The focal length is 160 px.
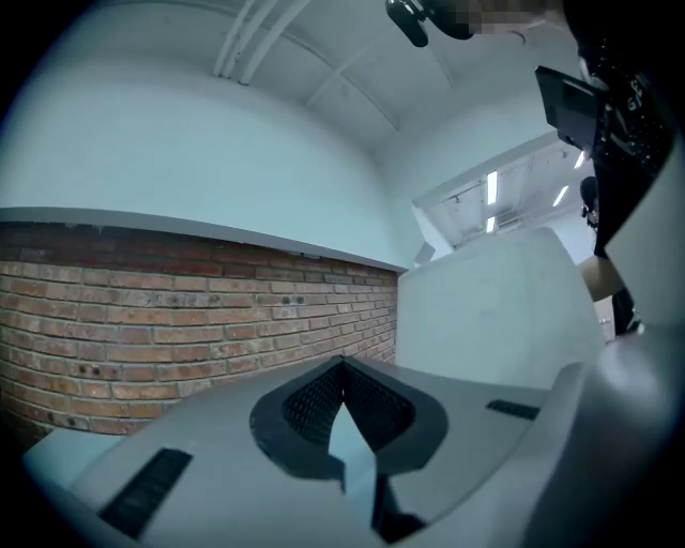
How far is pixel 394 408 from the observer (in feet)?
0.205

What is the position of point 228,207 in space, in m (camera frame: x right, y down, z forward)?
(-0.418, -0.252, 0.500)

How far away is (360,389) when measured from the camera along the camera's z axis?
0.281 feet

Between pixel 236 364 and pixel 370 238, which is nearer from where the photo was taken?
pixel 236 364

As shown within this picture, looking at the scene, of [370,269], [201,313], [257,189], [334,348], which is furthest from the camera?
[370,269]

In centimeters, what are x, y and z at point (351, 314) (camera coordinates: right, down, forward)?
(6.0, 24.0, 97.4)

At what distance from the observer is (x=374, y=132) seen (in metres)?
1.701

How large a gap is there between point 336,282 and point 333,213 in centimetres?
41.2

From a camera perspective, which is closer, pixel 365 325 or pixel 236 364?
pixel 236 364

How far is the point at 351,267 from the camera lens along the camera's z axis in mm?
1111

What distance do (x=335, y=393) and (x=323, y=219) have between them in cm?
84.7

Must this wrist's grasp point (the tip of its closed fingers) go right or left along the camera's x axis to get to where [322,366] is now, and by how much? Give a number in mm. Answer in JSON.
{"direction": "left", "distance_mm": 20}

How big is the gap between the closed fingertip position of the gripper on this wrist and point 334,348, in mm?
774

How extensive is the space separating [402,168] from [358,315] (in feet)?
5.936

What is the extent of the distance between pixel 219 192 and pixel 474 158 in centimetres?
206.7

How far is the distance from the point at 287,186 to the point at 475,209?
4.871 m

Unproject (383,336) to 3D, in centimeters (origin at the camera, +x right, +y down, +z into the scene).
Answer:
(31.1, 45.7, 113.5)

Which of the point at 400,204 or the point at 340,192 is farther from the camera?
the point at 400,204

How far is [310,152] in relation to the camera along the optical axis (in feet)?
3.214

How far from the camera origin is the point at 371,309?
3.696 feet

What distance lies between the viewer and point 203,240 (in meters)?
0.519

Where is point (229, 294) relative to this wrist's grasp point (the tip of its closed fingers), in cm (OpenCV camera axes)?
(-43.8, 2.2, 43.5)

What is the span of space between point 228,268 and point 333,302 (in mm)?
554

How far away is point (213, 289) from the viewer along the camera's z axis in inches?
20.01

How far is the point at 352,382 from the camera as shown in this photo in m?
0.093

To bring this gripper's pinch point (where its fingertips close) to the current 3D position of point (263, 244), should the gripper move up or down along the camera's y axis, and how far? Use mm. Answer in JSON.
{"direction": "up", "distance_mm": 185}

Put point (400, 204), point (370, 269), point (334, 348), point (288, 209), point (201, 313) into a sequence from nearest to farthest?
point (201, 313) → point (288, 209) → point (334, 348) → point (370, 269) → point (400, 204)
